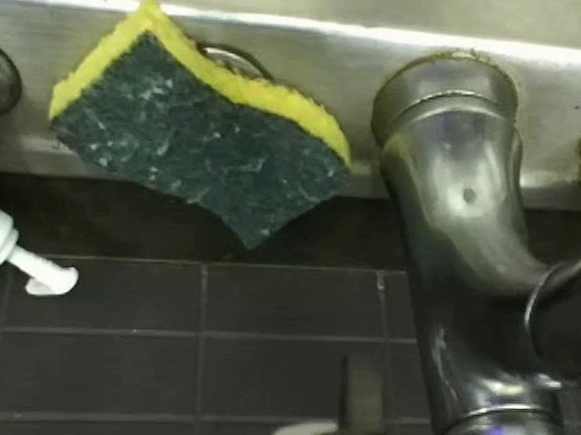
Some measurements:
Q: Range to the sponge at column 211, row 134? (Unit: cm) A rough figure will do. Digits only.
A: 33
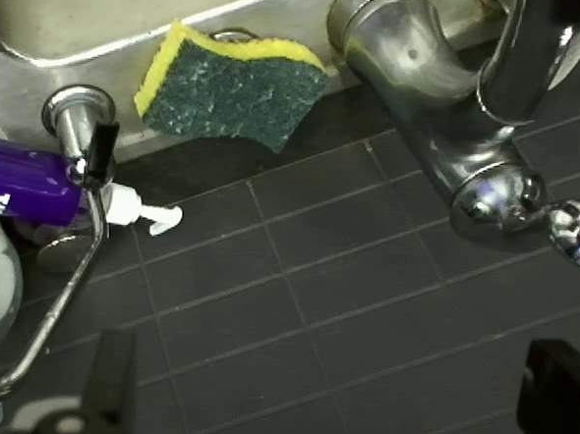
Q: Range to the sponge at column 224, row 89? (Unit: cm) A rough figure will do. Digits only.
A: 44
